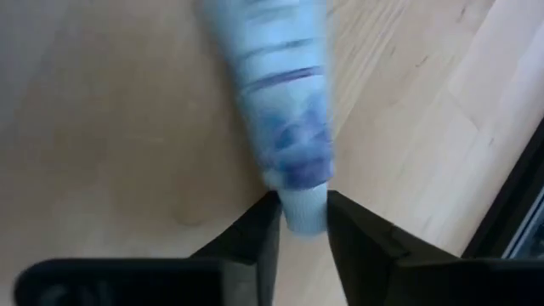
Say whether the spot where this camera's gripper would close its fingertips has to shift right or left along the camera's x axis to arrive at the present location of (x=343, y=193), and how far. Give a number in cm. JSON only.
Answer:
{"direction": "right", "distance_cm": 1.9}

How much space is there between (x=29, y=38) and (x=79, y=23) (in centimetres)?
1.1

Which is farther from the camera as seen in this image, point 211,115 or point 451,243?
point 451,243

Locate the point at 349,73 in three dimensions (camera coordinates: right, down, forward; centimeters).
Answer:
(2.8, -3.0, 10.1)

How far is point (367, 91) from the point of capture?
0.351ft

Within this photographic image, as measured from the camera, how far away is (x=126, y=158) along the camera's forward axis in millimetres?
77

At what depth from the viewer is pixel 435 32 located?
0.114 m

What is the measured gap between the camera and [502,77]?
0.144m

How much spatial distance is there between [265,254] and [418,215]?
110 mm

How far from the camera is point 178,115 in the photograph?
0.080 m

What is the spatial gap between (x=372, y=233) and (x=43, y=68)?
0.290 feet

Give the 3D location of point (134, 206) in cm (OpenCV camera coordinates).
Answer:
(-4.1, 1.5, 8.2)

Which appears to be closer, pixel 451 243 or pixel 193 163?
pixel 193 163

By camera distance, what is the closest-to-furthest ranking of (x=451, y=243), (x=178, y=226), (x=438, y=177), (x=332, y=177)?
(x=178, y=226), (x=332, y=177), (x=438, y=177), (x=451, y=243)

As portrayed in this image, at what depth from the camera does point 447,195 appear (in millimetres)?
152

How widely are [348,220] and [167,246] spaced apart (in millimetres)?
58

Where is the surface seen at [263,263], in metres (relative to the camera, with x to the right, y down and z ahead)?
(-0.002, 0.025, 0.064)

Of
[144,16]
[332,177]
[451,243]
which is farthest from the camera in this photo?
[451,243]

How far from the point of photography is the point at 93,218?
0.255 feet

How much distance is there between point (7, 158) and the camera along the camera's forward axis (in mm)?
66

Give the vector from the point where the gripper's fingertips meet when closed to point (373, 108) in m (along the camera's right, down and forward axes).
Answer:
(0.030, -0.037, 0.002)

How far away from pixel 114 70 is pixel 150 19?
0.052 ft

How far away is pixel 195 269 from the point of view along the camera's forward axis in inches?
1.37

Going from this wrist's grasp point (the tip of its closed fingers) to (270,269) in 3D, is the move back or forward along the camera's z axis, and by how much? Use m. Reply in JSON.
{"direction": "back", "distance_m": 0.030}

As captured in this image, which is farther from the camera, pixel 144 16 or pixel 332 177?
pixel 332 177

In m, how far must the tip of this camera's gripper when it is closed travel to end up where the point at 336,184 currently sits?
0.017

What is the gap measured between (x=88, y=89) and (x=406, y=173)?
0.425 ft
